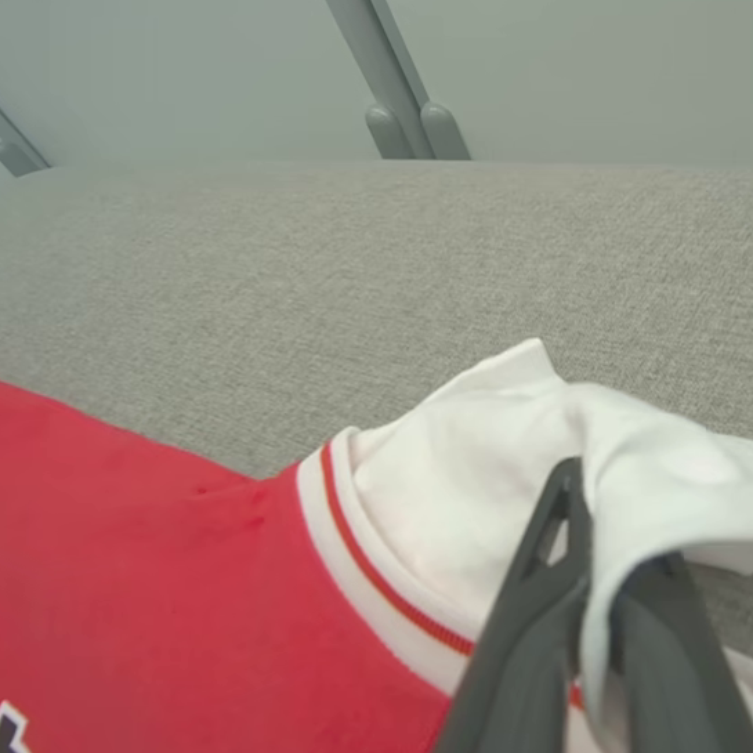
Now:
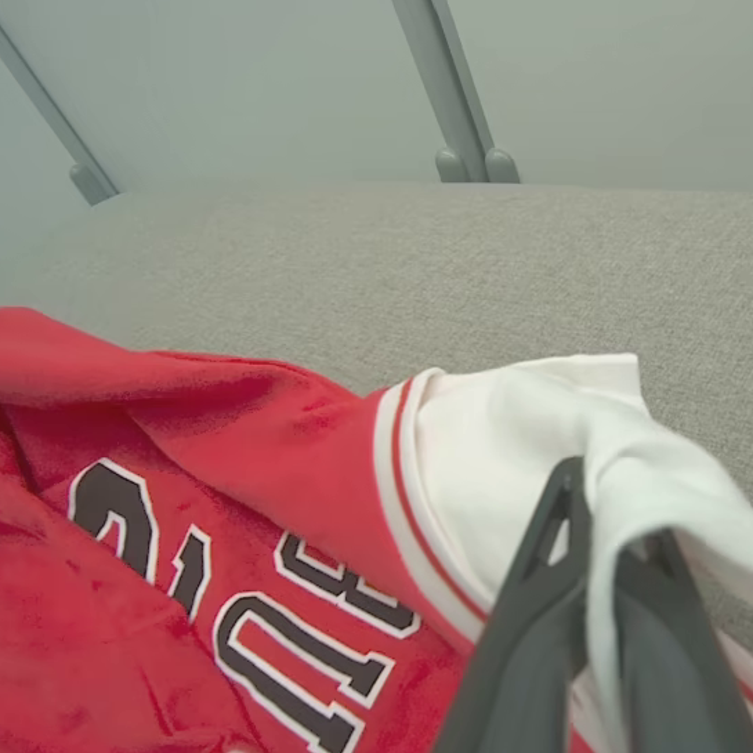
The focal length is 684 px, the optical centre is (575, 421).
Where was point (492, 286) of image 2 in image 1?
[332, 331]
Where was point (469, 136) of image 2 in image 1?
[400, 89]
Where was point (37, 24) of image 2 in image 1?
out of view
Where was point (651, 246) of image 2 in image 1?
[544, 267]
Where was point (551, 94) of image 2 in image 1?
[486, 39]
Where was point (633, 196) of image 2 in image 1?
[534, 187]
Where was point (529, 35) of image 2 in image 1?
out of view
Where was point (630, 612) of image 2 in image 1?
on the gripper
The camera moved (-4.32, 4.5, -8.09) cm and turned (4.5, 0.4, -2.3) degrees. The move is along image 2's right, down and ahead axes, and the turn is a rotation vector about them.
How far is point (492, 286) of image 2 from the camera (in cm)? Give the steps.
Same point in image 1: (332, 331)
Lens distortion: small
Without the rotation = (332, 331) rotated by (-4.5, -0.4, 2.3) degrees = (331, 375)
Shift in x = 331 - 492 = -161 px
Pixels from centre = 331 - 575 = -244 px
Depth = (focal length * move right - pixels from centre * move ahead) / shift = (684 * (-4.32) - (-244) * (-8.09)) / (-161) = (-2954.88 - 1973.96) / (-161) = -4928.84 / (-161) = 30.6 cm
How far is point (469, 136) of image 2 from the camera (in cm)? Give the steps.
Same point in image 1: (400, 89)
Lens distortion: small
Without the rotation = (400, 89) rotated by (-4.5, -0.4, 2.3) degrees = (413, 146)
Shift in x = 413 - 469 = -56 px
Pixels from centre = 413 - 575 = -162 px
Depth = (focal length * move right - pixels from centre * move ahead) / shift = (684 * (-4.32) - (-162) * (-8.09)) / (-56) = (-2954.88 - 1310.58) / (-56) = -4265.46 / (-56) = 76.2 cm
